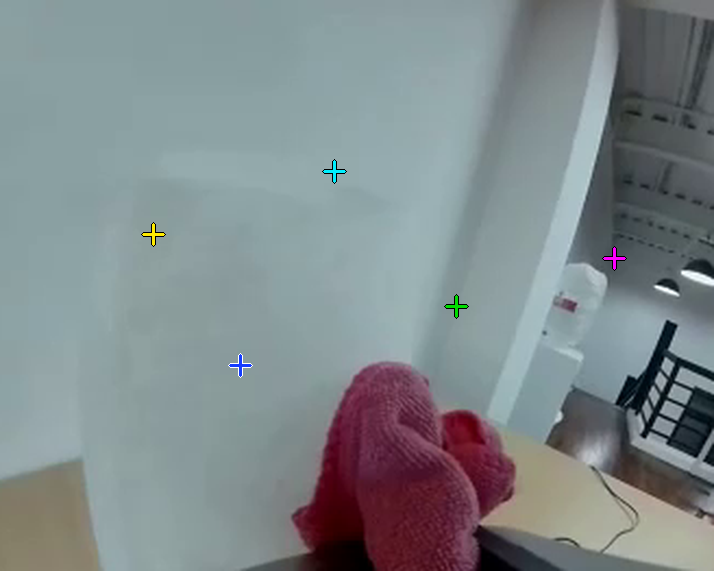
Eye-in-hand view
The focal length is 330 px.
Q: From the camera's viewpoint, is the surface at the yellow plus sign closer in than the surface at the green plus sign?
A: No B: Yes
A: B
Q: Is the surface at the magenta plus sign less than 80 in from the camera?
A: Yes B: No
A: B
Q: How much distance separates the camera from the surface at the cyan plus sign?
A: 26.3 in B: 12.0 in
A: A
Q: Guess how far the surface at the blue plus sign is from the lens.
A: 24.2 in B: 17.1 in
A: A
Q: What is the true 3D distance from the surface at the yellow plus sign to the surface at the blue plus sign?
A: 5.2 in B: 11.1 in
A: B
